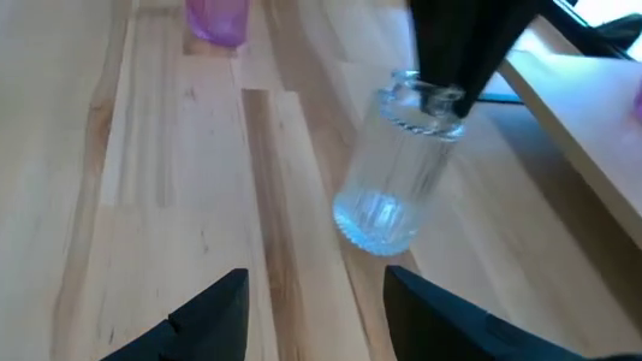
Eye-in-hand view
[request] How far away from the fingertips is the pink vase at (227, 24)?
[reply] 0.283m
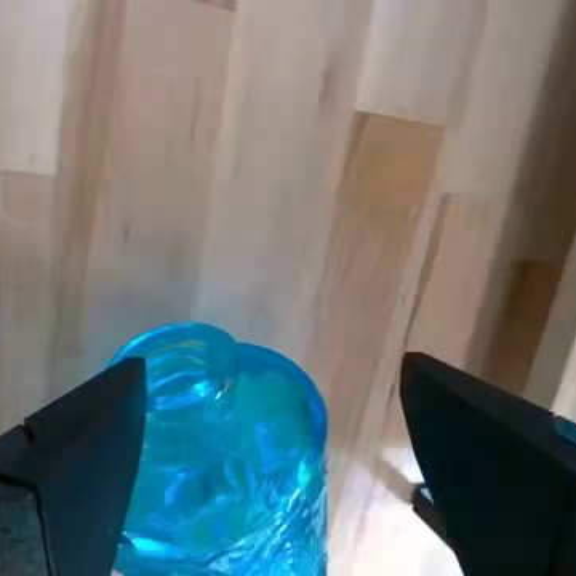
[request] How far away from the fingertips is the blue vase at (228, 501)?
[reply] 0.033m
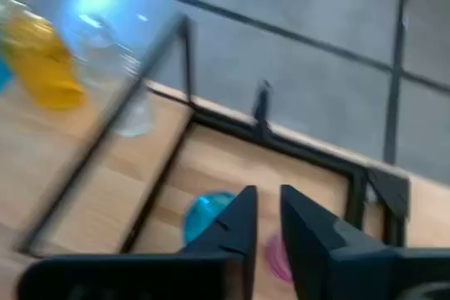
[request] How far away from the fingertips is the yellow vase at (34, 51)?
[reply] 0.277m
